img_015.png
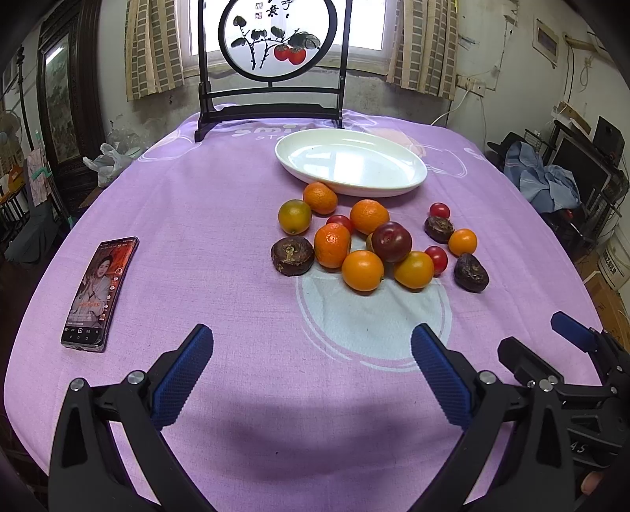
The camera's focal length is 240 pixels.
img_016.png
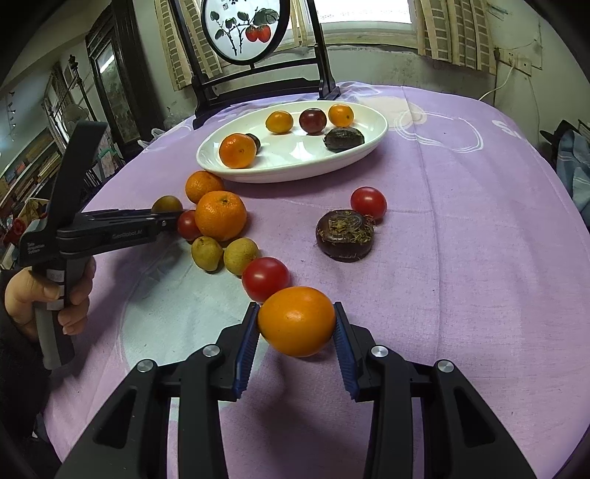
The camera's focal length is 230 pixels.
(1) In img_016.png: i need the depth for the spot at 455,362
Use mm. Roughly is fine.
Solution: ~96 millimetres
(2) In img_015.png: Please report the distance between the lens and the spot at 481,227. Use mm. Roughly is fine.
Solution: ~308 millimetres
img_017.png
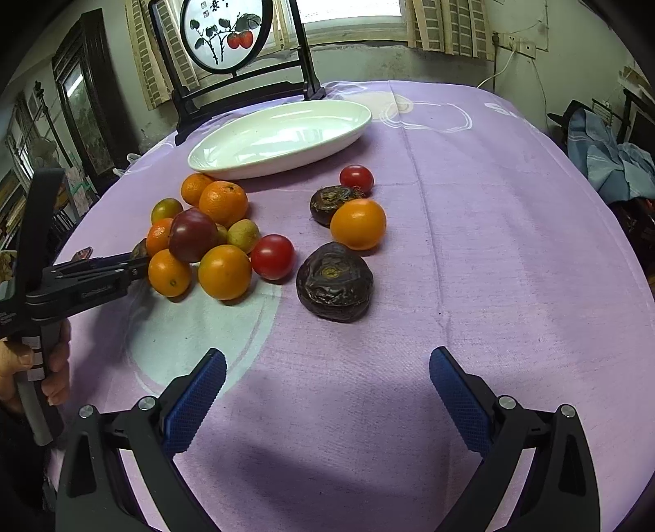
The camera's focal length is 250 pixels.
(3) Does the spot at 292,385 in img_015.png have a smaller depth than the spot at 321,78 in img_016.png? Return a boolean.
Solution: True
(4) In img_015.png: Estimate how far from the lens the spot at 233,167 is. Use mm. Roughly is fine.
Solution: ~378 millimetres
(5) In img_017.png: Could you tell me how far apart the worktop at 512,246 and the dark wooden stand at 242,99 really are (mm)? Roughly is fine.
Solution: ~597 millimetres
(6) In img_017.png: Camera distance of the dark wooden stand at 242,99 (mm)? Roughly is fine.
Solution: ~449 millimetres
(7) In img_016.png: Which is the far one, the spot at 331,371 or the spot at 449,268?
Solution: The spot at 449,268
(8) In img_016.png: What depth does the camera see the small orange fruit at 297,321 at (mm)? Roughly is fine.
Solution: ~95 millimetres
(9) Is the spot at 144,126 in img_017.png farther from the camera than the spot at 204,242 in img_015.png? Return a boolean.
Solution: True
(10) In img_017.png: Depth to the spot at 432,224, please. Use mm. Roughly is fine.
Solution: ~180 millimetres
